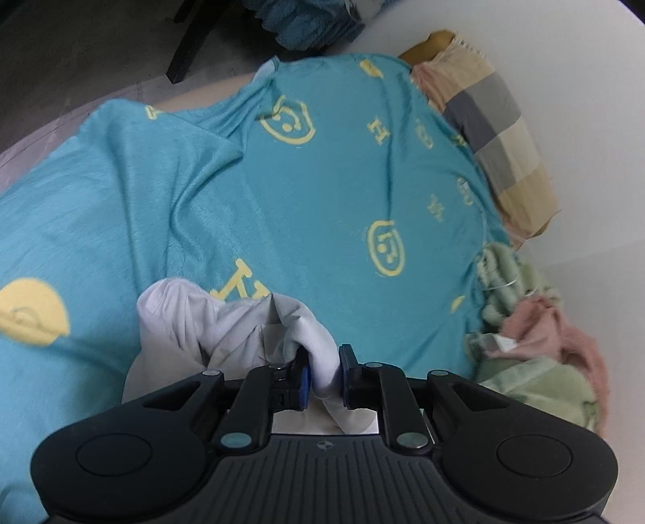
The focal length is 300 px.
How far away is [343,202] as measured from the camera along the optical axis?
0.344m

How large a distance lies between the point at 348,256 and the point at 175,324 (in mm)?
214

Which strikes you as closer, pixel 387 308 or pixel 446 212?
pixel 387 308

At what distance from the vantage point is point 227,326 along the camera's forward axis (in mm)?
152

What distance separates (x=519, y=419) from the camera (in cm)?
6.0

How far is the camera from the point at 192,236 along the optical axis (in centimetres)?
21.4

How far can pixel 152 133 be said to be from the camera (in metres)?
0.195

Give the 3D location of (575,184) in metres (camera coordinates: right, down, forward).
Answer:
(1.001, -0.392, 0.846)

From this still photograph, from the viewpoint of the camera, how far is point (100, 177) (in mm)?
172

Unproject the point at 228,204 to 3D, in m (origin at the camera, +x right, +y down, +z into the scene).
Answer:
(-0.083, -0.066, 0.243)

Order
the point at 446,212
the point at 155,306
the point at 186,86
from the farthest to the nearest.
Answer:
the point at 186,86 → the point at 446,212 → the point at 155,306

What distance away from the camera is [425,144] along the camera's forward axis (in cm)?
57.3

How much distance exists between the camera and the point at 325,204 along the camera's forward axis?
0.323m

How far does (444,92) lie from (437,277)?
1.913 feet

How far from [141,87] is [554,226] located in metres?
1.581

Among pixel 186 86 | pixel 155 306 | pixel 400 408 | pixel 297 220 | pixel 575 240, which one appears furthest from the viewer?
pixel 575 240

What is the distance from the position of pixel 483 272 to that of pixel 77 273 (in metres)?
0.766

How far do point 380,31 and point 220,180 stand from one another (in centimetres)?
109.6

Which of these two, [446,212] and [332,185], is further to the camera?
[446,212]

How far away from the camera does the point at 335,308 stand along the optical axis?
29.5 cm

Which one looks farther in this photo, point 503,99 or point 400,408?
point 503,99

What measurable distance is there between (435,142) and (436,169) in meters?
0.106

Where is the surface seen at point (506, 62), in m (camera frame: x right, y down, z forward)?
(0.636, -0.773, 0.698)
